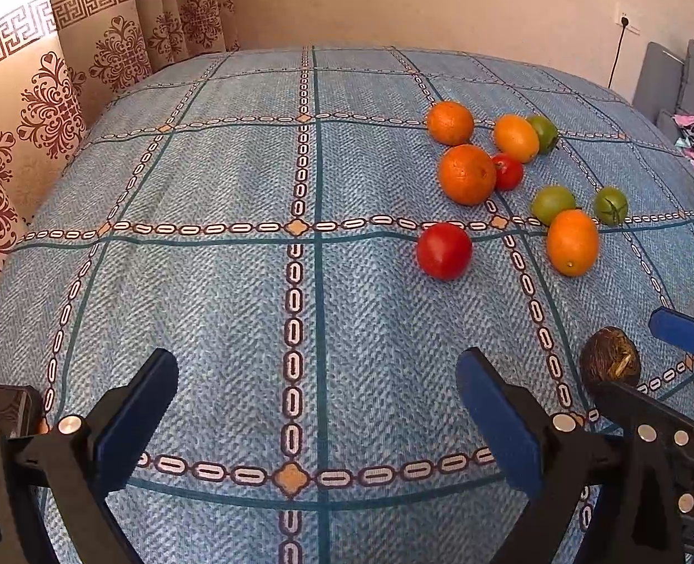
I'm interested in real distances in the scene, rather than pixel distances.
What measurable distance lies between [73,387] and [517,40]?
54.89 inches

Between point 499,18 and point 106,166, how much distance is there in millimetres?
1241

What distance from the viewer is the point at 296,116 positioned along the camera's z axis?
264 millimetres

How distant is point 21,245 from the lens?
16.3 cm

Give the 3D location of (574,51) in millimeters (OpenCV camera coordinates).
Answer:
(919, -849, 874)

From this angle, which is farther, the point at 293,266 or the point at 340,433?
the point at 293,266

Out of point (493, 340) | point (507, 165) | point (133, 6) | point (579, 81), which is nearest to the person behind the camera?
point (493, 340)

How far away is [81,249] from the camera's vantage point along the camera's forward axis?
0.168 metres

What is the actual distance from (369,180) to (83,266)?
0.607ft

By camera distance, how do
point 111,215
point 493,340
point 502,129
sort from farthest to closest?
point 502,129 → point 111,215 → point 493,340

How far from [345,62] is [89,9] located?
39.4cm

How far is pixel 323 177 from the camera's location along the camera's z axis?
0.700 feet

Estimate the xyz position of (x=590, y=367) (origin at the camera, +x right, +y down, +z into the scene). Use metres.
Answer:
(0.117, 0.043, 0.130)

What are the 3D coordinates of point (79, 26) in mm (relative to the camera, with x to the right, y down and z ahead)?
(-378, -365, 269)

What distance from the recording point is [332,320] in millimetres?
154

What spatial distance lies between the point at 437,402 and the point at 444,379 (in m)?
0.012

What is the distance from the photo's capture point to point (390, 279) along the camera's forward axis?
0.167m

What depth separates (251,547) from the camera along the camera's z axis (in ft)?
0.304

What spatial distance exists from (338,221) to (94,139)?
26.7 centimetres

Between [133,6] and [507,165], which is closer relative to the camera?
[507,165]

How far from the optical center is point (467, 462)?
0.389 feet

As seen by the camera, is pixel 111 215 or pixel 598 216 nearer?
pixel 111 215

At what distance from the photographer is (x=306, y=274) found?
16.7cm
